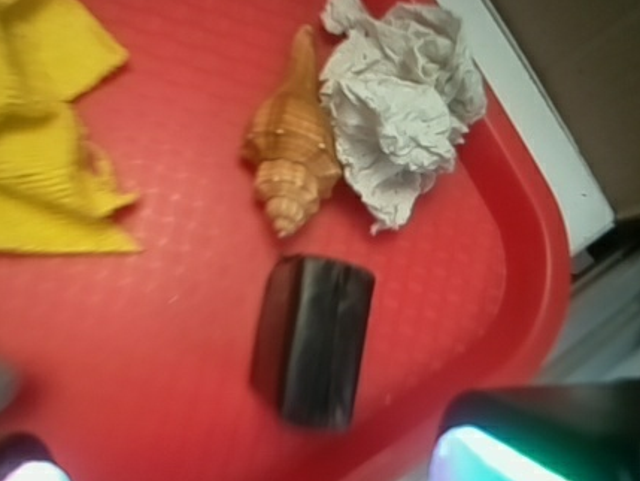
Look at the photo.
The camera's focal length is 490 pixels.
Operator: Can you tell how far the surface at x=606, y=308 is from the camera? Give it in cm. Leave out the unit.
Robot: 20.2
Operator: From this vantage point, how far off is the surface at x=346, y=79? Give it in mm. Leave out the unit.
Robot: 143
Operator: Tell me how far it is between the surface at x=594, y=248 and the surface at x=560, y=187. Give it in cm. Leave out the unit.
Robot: 3.1
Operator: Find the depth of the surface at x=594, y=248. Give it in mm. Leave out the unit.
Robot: 222
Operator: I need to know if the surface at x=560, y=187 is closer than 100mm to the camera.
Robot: Nope
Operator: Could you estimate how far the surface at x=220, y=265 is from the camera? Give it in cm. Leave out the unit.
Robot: 16.8
